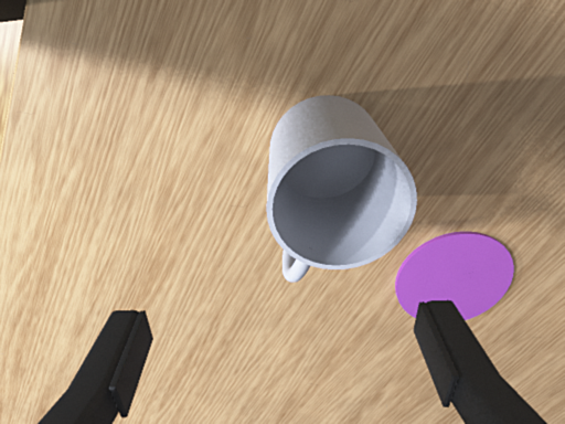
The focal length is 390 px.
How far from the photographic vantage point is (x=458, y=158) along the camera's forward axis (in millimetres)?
287

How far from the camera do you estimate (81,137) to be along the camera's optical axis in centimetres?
27.7

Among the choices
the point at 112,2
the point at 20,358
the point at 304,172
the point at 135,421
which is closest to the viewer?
the point at 112,2

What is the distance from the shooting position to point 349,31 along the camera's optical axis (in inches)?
9.62

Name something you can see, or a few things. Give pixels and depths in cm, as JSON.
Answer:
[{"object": "mug", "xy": [334, 188], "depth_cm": 29.4}, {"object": "coaster", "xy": [456, 273], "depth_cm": 33.5}]

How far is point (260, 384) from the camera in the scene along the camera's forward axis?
412 millimetres

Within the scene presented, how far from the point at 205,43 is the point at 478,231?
25.2 cm

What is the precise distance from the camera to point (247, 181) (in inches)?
11.62

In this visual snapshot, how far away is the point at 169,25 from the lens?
0.242m

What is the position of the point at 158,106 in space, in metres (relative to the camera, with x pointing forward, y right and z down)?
(0.266, -0.085, -0.072)

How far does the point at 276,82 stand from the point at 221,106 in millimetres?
41

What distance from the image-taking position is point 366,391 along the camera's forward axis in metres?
0.419

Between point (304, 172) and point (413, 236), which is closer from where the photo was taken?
point (304, 172)

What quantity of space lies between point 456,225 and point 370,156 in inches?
3.91

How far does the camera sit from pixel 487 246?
322mm

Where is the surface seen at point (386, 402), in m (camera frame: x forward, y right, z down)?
(0.429, 0.115, 0.209)

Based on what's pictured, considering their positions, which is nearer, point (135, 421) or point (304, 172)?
point (304, 172)

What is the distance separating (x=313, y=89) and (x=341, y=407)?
34.8cm
